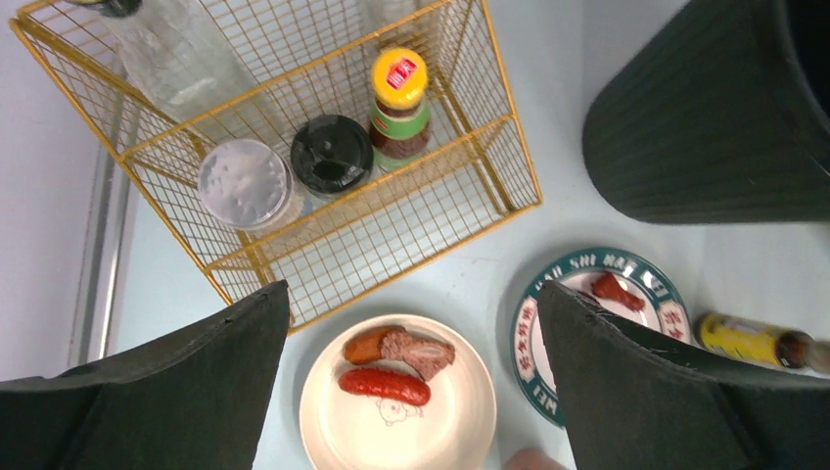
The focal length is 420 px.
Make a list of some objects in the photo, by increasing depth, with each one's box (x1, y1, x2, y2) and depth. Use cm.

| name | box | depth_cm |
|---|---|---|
| clear glass bottle | [69, 0, 282, 143] | 21.9 |
| black bin | [582, 0, 830, 223] | 26.3 |
| clear plastic jar | [198, 139, 312, 237] | 26.8 |
| spice jar with yellow lid | [370, 48, 430, 171] | 28.2 |
| jar with black lid | [291, 115, 374, 201] | 31.2 |
| red sausage | [338, 368, 431, 406] | 42.3 |
| yellow bottle | [694, 312, 827, 369] | 43.1 |
| piece of meat | [344, 325, 405, 365] | 43.2 |
| piece of meat | [381, 330, 455, 382] | 43.8 |
| white plate | [300, 314, 496, 470] | 43.8 |
| piece of meat | [591, 271, 645, 311] | 44.7 |
| white plate | [511, 247, 691, 427] | 46.2 |

